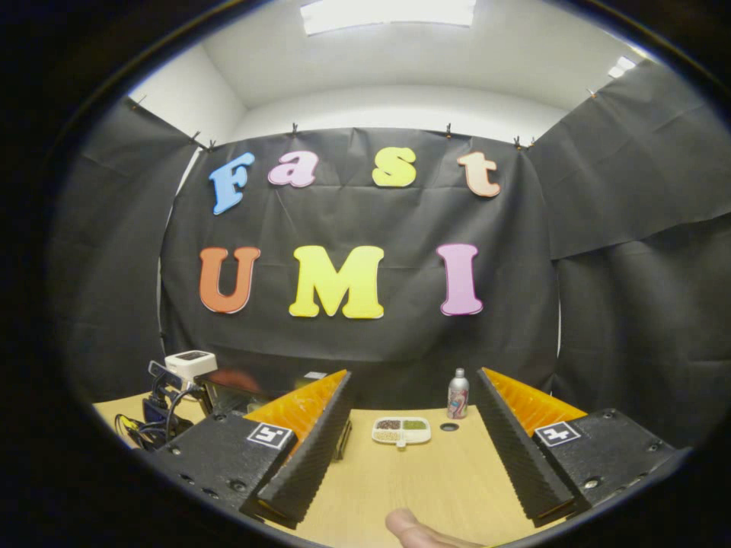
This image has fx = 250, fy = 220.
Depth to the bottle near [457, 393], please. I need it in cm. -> 64 centimeters
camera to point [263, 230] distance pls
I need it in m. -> 0.97 meters
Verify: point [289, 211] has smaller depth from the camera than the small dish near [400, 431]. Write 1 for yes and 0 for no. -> 0
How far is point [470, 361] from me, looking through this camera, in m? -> 0.86 meters
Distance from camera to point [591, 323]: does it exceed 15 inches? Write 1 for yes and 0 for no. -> 1
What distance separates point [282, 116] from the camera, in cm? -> 149 centimeters
